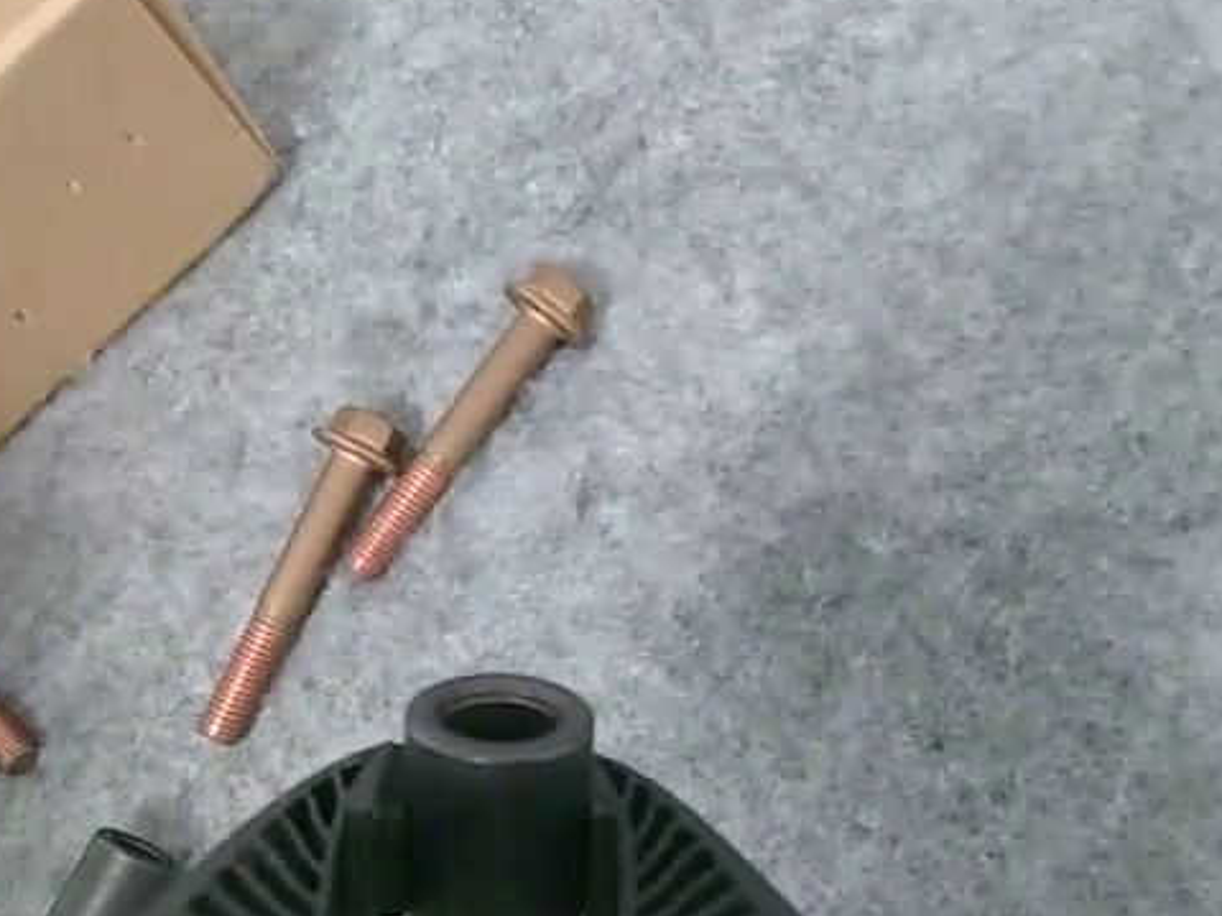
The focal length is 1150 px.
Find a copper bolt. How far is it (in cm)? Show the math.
Position in the image: (554, 307)
Endpoints: (363, 525), (575, 280)
Span in pixels = sqrt((575 - 363)^2 + (525 - 280)^2) = 324 px
True span: about 6.7 cm
Depth = focal length * true span / span in pixels = 1150 * 6.7 / 324 = 23.8 cm
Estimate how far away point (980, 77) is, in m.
0.24
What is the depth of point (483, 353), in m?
0.25
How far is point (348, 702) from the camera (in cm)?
23.9
